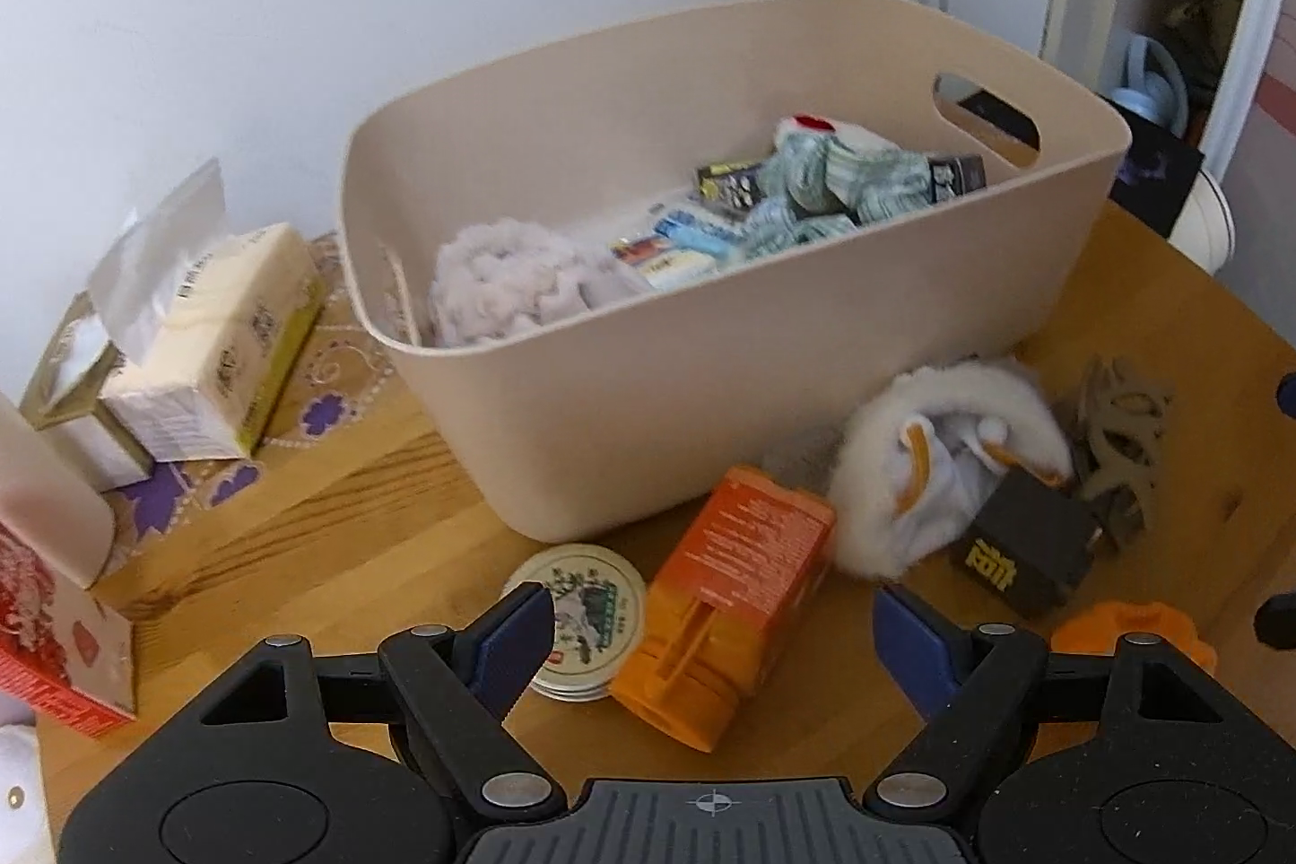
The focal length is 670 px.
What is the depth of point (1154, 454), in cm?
22.9
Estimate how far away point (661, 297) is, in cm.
15.4
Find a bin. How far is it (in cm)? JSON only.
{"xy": [585, 424], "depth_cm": 18.3}
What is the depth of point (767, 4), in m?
0.303
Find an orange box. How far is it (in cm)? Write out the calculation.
Pixel: (740, 574)
Edges: (654, 725), (787, 490)
Size in the image = sqrt((787 - 654)^2 + (725 - 490)^2) = 270 px
Physical size ≈ 7.9 cm
Distance from the camera = focal length * physical size / size in the image = 670 * 7.9 / 270 = 19.6 cm
